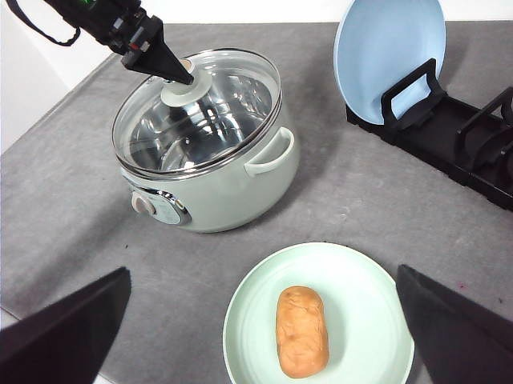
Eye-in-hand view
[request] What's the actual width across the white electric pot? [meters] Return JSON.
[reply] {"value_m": 0.222}
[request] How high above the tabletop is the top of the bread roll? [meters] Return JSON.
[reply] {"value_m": 0.053}
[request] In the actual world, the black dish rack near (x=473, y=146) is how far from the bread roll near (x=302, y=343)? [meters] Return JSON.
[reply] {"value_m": 0.347}
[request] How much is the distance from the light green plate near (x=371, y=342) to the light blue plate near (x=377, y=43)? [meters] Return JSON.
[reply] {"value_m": 0.397}
